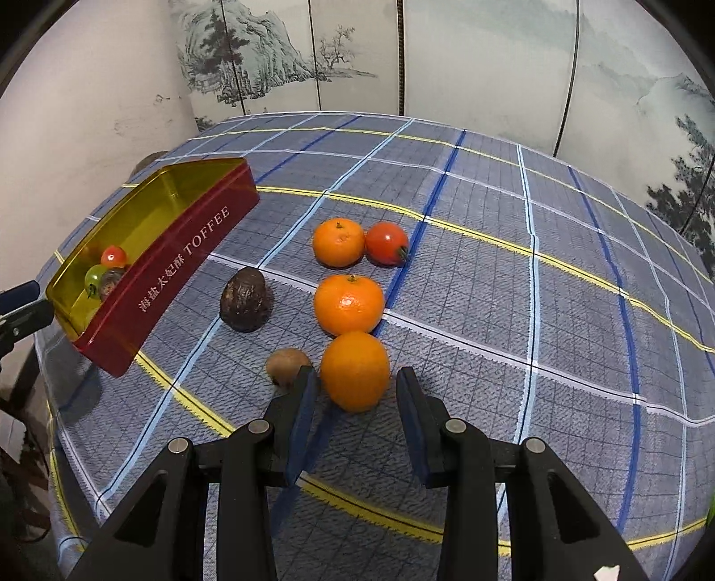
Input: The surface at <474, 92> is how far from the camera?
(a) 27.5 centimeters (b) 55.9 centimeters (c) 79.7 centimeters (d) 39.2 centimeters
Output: b
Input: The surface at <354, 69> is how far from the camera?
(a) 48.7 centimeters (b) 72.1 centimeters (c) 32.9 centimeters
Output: b
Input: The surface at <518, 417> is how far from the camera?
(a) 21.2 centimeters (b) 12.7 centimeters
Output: b
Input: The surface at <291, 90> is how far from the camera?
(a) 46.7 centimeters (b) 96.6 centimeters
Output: b
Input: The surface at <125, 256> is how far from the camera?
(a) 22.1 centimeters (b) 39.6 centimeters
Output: a
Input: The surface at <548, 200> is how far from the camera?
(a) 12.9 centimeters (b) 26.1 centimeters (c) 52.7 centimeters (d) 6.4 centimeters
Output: b
